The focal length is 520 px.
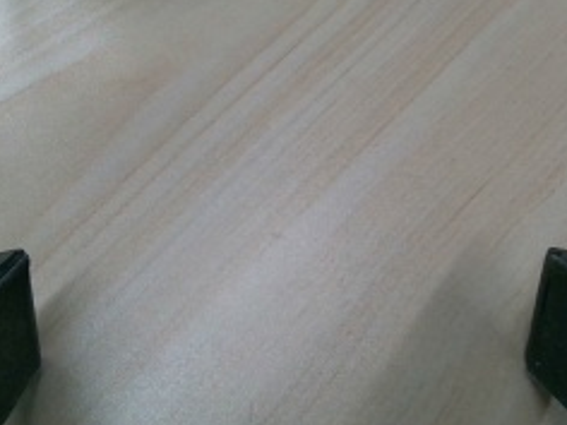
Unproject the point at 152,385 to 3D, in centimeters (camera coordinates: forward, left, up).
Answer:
(9.7, 2.5, -3.3)

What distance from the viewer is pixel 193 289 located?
0.349 feet

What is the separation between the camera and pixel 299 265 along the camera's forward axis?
0.365 feet

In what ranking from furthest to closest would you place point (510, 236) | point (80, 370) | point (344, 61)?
point (344, 61)
point (510, 236)
point (80, 370)

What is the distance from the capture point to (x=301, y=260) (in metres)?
0.11

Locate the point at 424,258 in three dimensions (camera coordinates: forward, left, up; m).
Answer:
(0.114, -0.030, -0.010)

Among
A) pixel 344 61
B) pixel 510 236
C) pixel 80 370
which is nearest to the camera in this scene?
pixel 80 370

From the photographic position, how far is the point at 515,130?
0.13 metres

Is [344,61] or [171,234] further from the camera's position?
[344,61]

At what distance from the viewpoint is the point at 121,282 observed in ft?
0.35

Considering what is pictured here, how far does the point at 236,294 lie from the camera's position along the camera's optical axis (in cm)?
10.7

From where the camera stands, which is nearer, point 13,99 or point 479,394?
point 479,394

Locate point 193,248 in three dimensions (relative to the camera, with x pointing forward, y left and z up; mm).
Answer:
(111, 20, -8)

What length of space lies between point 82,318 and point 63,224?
0.02 meters

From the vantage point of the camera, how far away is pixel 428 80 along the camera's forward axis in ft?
0.45

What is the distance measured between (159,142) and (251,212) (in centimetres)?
2.8

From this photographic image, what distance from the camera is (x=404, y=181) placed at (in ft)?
0.40

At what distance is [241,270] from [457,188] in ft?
0.17

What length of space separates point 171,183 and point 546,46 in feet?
0.34

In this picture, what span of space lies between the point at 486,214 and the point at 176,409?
78 mm

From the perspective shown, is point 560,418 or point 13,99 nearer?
point 560,418

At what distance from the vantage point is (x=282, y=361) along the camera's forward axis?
0.10m

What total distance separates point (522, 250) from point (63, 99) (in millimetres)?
112
